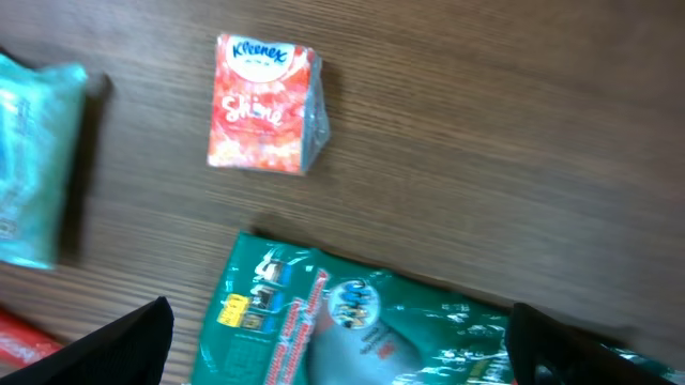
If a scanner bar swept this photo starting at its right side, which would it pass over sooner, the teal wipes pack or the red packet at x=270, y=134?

the red packet

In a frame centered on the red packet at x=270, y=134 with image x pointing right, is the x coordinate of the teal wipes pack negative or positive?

negative

